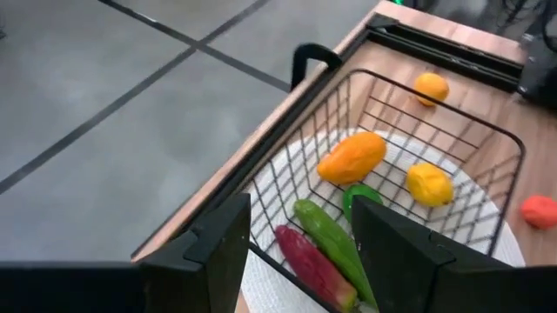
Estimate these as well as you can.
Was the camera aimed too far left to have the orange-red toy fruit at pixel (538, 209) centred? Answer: yes
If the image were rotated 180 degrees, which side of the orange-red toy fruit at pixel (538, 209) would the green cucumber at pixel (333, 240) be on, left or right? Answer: right
